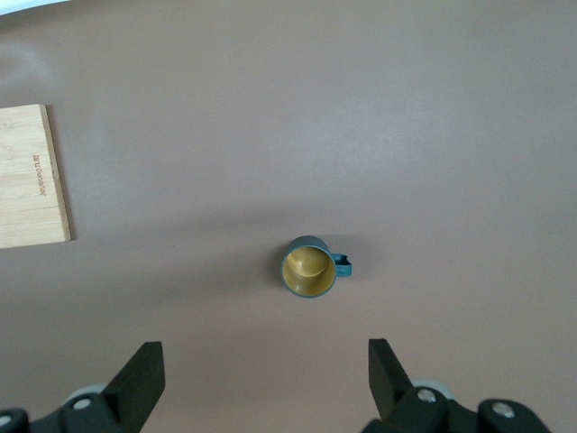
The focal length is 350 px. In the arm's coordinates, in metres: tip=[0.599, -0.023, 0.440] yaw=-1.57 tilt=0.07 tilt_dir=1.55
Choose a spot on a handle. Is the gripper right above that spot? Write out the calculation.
Handle: pixel (341, 261)
Where the gripper would land: (300, 223)
Error right in the image ≈ 0.069 m
Error up in the image ≈ -0.063 m
Image right, in the arm's axes = (cos(yaw), sin(yaw)) = (cos(-1.57), sin(-1.57)) = (0.001, -1.000)
Image up, in the arm's axes = (-sin(yaw), cos(yaw)) = (1.000, 0.001)
Move = error right × image right + error up × image up = 0.069 × (0.001, -1.000) + (-0.063) × (1.000, 0.001) = (-0.063, -0.069) m
New position = tip + move = (0.599, -0.023) + (-0.063, -0.069) = (0.536, -0.092) m
Length of the move = √((-0.063)² + (-0.069)²) = 0.093 m
Lined up (within 0.02 m)? 0.093 ≥ 0.02, so no
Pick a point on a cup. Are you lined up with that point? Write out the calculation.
Cup: pixel (311, 268)
Where the gripper would land: (300, 223)
Error right in the image ≈ 0.019 m
Error up in the image ≈ -0.077 m
Image right, in the arm's axes = (cos(yaw), sin(yaw)) = (cos(-1.57), sin(-1.57)) = (0.001, -1.000)
Image up, in the arm's axes = (-sin(yaw), cos(yaw)) = (1.000, 0.001)
Move = error right × image right + error up × image up = 0.019 × (0.001, -1.000) + (-0.077) × (1.000, 0.001) = (-0.077, -0.019) m
New position = tip + move = (0.599, -0.023) + (-0.077, -0.019) = (0.522, -0.042) m
Length of the move = √((-0.077)² + (-0.019)²) = 0.079 m
Lined up (within 0.02 m)? 0.079 ≥ 0.02, so no
